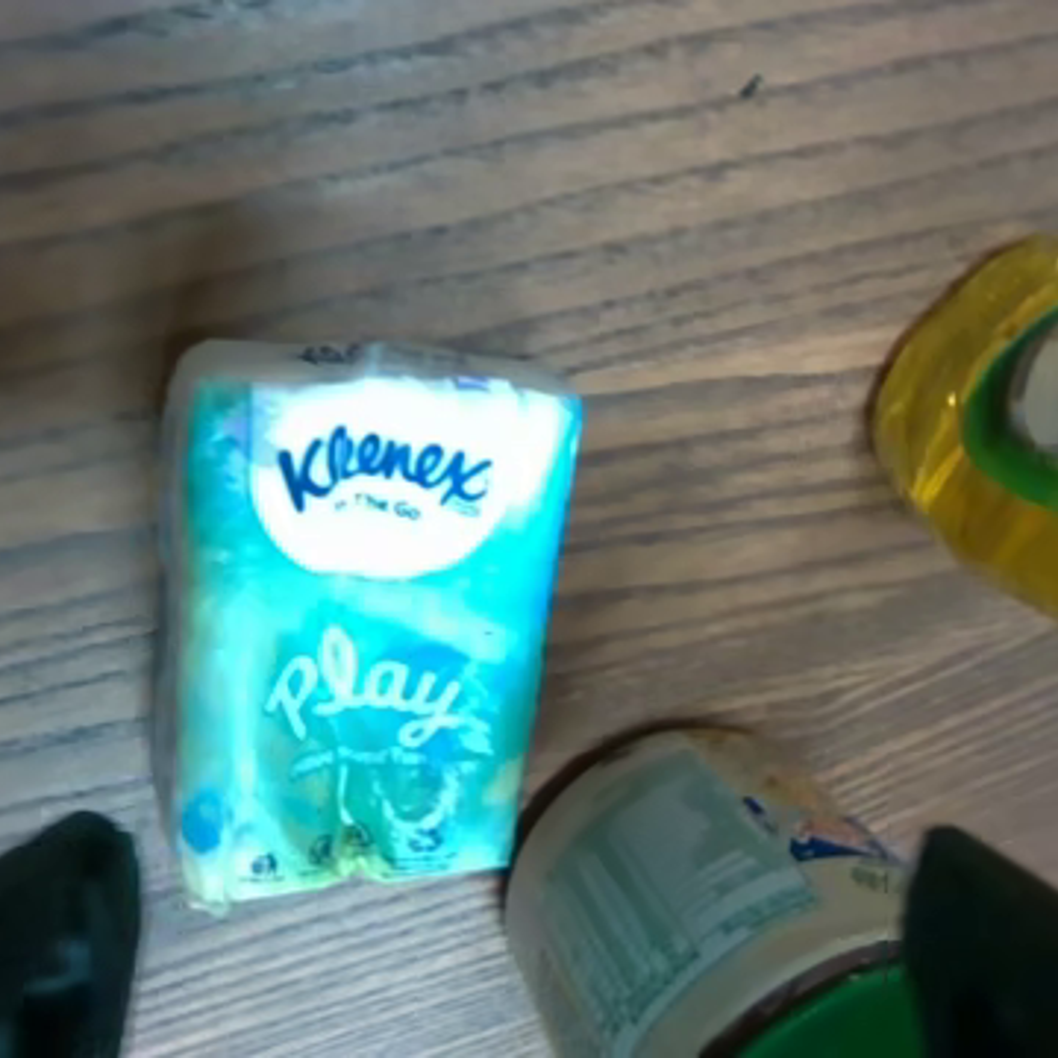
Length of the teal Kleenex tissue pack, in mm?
72 millimeters

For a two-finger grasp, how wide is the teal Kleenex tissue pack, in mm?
50 millimeters

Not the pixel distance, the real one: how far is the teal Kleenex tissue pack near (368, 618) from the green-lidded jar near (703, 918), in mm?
66 millimeters

